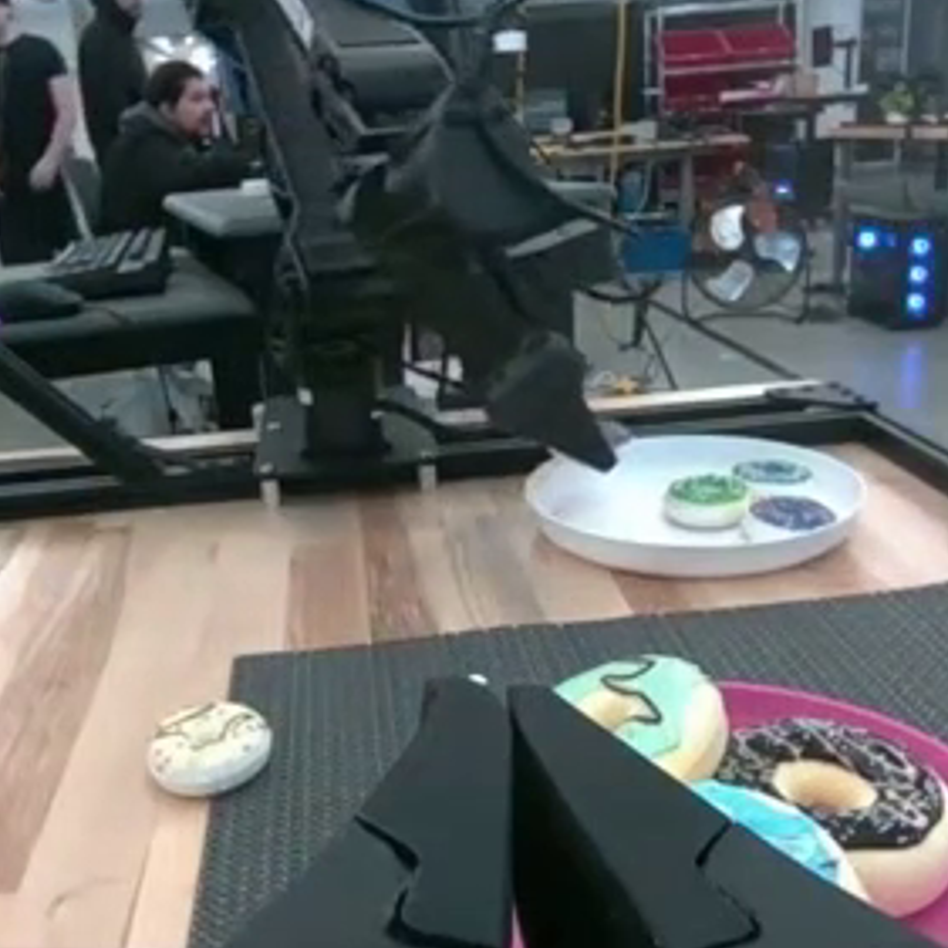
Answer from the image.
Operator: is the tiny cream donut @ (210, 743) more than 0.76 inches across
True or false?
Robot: true
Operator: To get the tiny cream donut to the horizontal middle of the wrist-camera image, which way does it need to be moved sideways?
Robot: right
